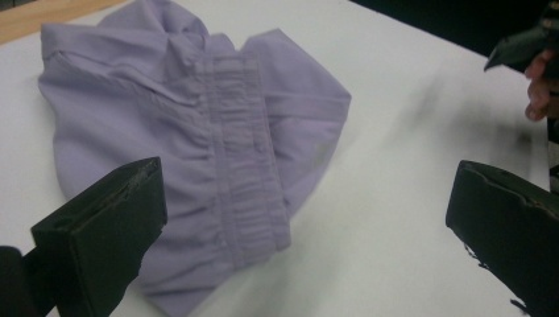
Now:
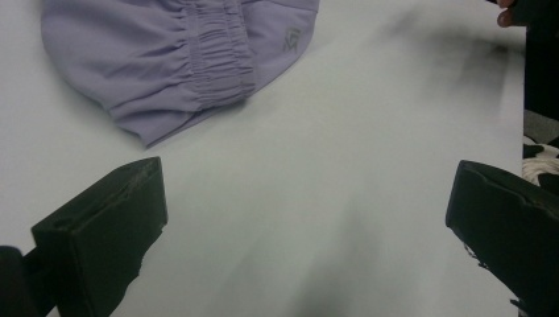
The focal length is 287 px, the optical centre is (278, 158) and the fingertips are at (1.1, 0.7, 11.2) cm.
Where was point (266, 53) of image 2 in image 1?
[295, 176]
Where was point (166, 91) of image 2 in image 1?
[199, 268]
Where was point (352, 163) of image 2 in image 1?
out of view
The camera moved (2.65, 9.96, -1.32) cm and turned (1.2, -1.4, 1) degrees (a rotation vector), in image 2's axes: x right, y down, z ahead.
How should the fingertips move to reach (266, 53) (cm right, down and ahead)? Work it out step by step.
Same point in image 1: (295, 176)
Lens distortion: small
Without the rotation = (295, 176) rotated by (-1.2, 1.4, -1) degrees = (302, 182)
Shift in y = 182 - 53 = 129 px
Pixels from centre = 182 - 158 = 24 px
Depth = (focal length · move down - pixels from centre · move ahead) / shift = (287 · 9.96 - 24 · (-1.32)) / 129 = (2858.52 - (-31.68)) / 129 = 2890.2 / 129 = 22.4 cm
Right of the camera = (x - centre x) · depth / focal length = (266 - 278) · 22.4 / 287 = -0.9 cm
Down from the camera = (y - centre y) · depth / focal length = (53 - 158) · 22.4 / 287 = -8.2 cm
From the fingertips = (right, down, depth) - fingertips = (-0.9, -8.2, 22.4) - (1.1, 0.7, 11.2) = (-2.0, -8.9, 11.2) cm
Would closing now pinch that exact spot? no
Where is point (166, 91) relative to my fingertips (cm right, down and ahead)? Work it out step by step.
Same point in image 1: (199, 268)
Lens distortion: small
Without the rotation = (199, 268) rotated by (-1.2, 1.4, -1) degrees = (208, 276)
Shift in y = 276 - 91 = 185 px
Pixels from centre = 276 - 158 = 118 px
Depth = (focal length · move down - pixels from centre · move ahead) / shift = (287 · 9.96 - 118 · (-1.32)) / 185 = (2858.52 - (-155.76)) / 185 = 3014.28 / 185 = 16.3 cm
Right of the camera = (x - centre x) · depth / focal length = (166 - 278) · 16.3 / 287 = -6.4 cm
Down from the camera = (y - centre y) · depth / focal length = (91 - 158) · 16.3 / 287 = -3.8 cm
From the fingertips = (right, down, depth) - fingertips = (-6.4, -3.8, 16.3) - (1.1, 0.7, 11.2) = (-7.5, -4.5, 5.1) cm
Would closing now pinch that exact spot? no
